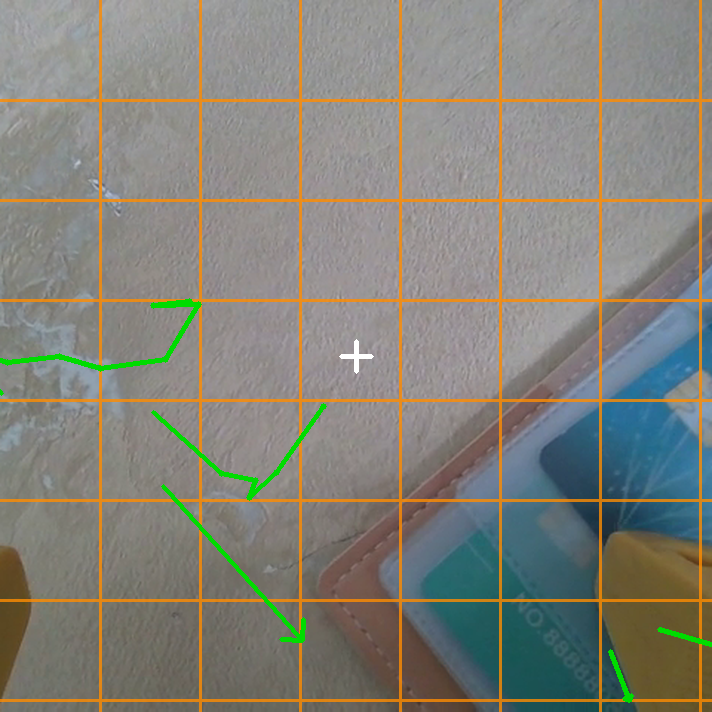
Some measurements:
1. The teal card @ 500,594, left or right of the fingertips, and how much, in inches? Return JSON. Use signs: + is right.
{"right_in": 1.3}
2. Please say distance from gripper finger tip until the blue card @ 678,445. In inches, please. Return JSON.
{"estimate_in": 2.6}
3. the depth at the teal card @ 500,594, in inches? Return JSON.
{"estimate_in": 3.9}
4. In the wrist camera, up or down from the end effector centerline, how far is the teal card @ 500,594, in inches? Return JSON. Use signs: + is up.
{"up_in": -0.4}
